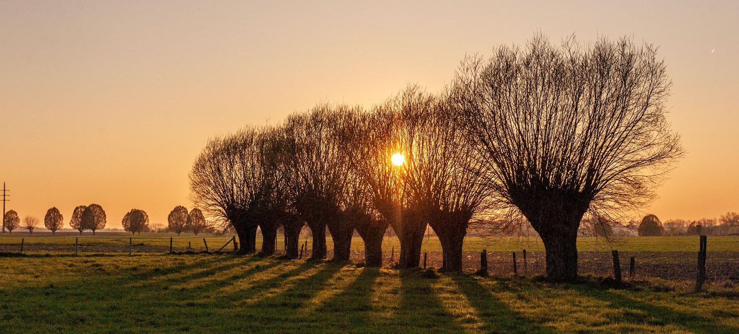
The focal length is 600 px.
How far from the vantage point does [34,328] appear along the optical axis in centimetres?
1566

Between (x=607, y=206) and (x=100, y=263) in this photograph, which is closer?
(x=607, y=206)

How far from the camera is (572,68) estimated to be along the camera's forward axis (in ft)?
87.4

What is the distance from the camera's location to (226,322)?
16562 mm

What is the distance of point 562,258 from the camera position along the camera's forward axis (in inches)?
1058

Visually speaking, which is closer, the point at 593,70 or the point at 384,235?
the point at 593,70

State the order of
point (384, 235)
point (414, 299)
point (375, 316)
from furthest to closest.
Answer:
point (384, 235) → point (414, 299) → point (375, 316)

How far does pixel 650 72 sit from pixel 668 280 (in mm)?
9364

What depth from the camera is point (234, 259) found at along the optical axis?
46156 millimetres

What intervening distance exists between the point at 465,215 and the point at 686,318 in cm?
1797

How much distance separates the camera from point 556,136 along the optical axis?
2662 centimetres

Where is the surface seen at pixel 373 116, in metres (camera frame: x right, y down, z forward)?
(0.24, -3.33, 39.19)

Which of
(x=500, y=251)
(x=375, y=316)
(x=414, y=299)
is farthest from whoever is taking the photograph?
(x=500, y=251)

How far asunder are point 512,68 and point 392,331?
16.7 meters

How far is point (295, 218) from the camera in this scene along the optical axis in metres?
50.8

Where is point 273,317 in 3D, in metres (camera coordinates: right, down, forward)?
(-2.80, 4.39, 17.42)

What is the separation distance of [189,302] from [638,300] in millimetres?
15173

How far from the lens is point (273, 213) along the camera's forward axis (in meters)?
53.8

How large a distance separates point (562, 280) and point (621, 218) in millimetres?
3807

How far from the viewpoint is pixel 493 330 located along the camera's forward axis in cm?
1505

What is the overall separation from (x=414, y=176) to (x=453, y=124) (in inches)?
159

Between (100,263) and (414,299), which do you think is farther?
(100,263)

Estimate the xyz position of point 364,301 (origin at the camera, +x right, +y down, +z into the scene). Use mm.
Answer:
(-178, 4633, 20484)
